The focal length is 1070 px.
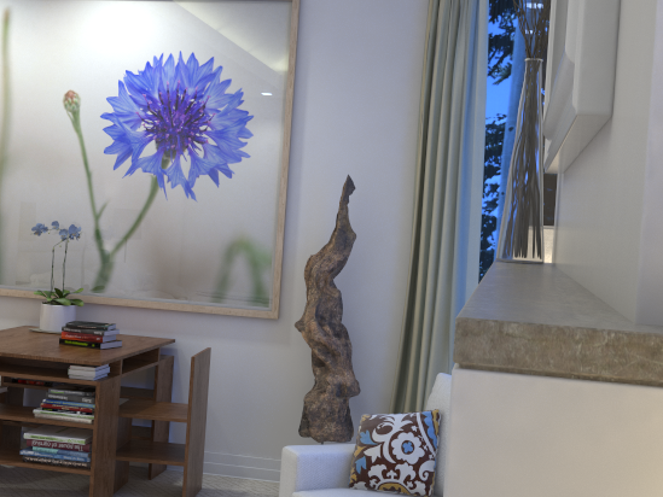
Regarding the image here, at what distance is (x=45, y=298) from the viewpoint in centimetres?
497

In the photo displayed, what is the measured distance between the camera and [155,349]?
4666 mm

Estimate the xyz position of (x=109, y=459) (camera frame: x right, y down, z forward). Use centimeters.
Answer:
(-87, 82, 415)

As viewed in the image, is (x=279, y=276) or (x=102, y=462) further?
(x=279, y=276)

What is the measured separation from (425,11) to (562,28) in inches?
124

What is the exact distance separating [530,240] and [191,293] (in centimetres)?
324

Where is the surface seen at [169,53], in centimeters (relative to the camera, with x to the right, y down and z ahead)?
(-74, -90, 487)

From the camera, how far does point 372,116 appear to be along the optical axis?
473 centimetres

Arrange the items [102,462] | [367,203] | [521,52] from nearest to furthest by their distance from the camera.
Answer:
1. [102,462]
2. [521,52]
3. [367,203]

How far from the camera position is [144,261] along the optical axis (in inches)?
193

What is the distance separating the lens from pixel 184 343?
16.0 feet

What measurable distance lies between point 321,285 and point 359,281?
0.25 metres

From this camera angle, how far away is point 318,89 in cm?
477

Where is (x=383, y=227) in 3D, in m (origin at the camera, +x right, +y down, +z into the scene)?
(0.23, -0.09, 4.73)

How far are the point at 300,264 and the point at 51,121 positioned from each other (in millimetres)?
1365

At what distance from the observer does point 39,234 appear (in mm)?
4861

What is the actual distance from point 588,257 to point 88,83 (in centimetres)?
421

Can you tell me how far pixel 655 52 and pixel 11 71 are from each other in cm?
475

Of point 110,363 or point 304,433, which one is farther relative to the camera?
point 304,433

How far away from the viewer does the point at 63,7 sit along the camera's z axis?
4957mm

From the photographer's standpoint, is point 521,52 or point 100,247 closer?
point 521,52

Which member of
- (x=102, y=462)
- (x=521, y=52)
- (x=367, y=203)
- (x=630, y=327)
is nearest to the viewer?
(x=630, y=327)

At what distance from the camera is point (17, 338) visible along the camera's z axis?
4510mm
